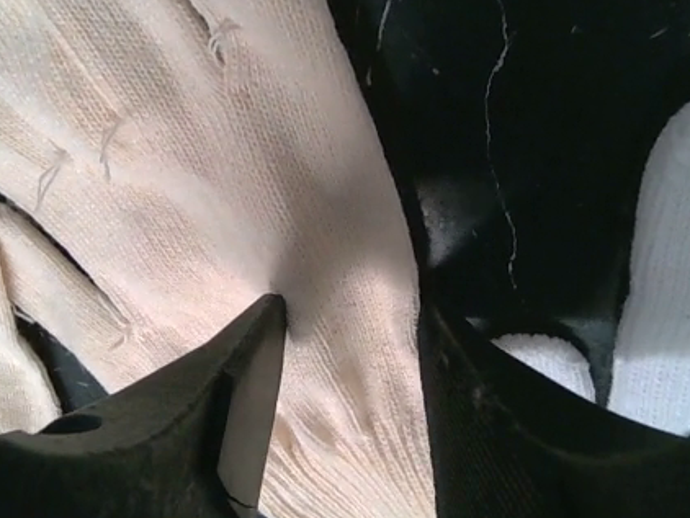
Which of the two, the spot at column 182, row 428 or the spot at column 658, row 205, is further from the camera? spot at column 658, row 205
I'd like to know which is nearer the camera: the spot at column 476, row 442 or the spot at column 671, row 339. spot at column 476, row 442
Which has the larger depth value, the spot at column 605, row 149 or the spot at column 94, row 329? spot at column 94, row 329
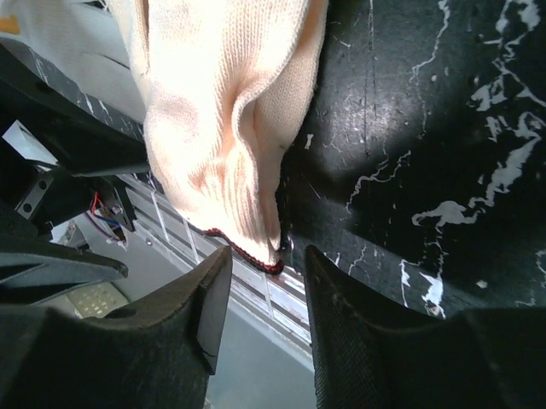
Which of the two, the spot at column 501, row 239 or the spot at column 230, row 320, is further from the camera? spot at column 230, row 320
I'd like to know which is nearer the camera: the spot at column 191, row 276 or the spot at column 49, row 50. spot at column 191, row 276
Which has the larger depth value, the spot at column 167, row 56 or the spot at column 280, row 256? spot at column 280, row 256
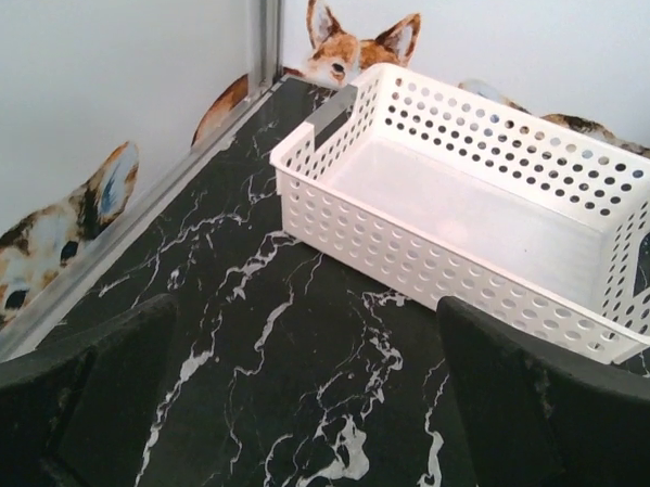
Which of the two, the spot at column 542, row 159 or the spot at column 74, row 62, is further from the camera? spot at column 542, row 159
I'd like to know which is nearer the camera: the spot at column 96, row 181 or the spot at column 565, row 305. spot at column 565, row 305
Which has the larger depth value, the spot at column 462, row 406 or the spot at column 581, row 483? spot at column 462, row 406
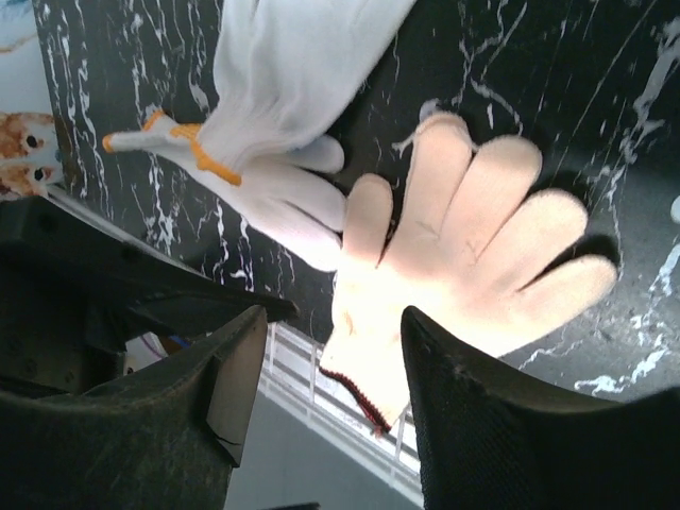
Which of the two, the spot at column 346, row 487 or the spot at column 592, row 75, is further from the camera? spot at column 346, row 487
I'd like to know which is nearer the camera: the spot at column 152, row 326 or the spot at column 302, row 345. spot at column 152, row 326
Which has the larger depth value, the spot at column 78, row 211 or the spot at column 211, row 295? spot at column 78, row 211
